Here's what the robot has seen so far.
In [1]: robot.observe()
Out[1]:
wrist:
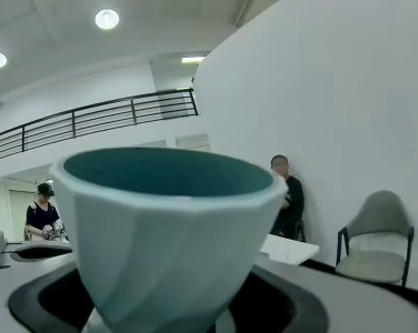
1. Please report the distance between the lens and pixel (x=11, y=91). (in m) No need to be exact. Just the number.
2.5
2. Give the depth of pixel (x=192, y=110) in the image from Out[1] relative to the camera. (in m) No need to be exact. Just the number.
4.1
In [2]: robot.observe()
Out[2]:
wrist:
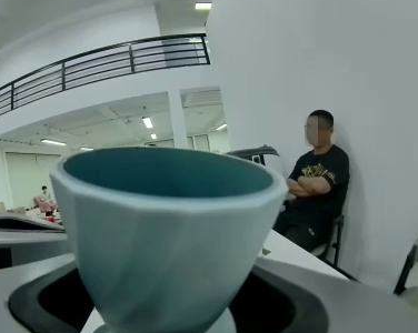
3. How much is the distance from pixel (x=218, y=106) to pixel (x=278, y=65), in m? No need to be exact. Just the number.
3.1
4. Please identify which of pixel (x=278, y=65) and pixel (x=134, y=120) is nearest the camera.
pixel (x=278, y=65)
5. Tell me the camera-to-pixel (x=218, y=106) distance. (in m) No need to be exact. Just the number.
4.5
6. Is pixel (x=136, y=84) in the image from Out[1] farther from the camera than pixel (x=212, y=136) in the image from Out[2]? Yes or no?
no
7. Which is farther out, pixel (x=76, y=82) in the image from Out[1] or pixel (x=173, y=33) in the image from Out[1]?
pixel (x=173, y=33) in the image from Out[1]
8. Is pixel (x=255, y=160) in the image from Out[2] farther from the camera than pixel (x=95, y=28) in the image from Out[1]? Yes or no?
no
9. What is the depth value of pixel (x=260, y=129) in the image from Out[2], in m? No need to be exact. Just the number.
2.1
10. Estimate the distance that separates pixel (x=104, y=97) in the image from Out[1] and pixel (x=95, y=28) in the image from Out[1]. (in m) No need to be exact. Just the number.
2.2
